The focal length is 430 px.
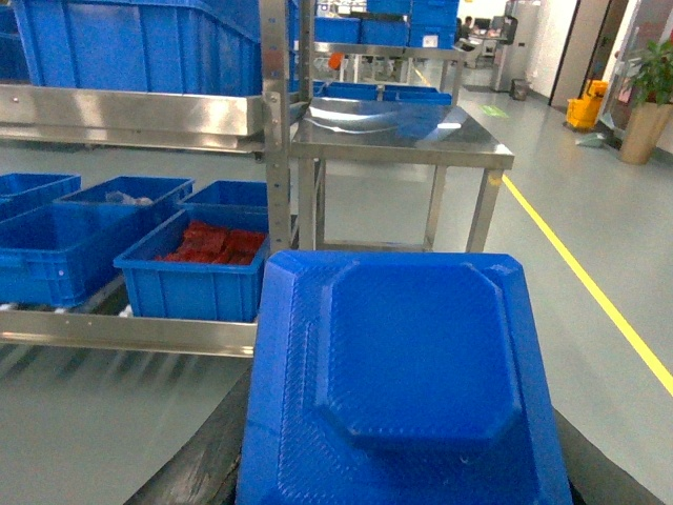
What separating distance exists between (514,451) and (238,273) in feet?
3.330

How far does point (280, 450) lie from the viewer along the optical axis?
61 millimetres

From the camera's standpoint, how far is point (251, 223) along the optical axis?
145.2 cm

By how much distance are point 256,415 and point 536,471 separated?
0.042 meters

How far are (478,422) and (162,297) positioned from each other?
3.719 ft

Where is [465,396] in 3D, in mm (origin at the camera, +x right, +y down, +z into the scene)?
(17, 19, 61)

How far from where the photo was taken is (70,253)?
1.096 metres

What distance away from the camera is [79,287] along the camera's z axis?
1.144 metres

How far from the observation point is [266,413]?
6.4 centimetres

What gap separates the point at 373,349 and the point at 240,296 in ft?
3.440

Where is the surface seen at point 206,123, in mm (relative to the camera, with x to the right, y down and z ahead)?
(-268, -266, 808)

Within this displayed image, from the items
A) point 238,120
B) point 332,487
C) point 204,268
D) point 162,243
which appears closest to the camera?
point 332,487

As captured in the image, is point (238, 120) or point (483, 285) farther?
point (238, 120)

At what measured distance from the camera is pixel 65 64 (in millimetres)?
775

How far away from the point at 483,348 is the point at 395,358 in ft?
0.044

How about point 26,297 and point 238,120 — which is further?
point 26,297

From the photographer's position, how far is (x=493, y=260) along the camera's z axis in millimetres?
73

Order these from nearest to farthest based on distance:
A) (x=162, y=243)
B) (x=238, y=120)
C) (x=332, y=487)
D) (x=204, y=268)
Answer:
(x=332, y=487) < (x=238, y=120) < (x=204, y=268) < (x=162, y=243)

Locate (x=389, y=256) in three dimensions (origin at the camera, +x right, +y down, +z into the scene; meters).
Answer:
(0.007, -0.001, 0.073)

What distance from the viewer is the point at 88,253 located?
1169mm

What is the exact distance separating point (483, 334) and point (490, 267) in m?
0.012

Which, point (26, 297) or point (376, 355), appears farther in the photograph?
point (26, 297)

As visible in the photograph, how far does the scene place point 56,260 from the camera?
1084mm
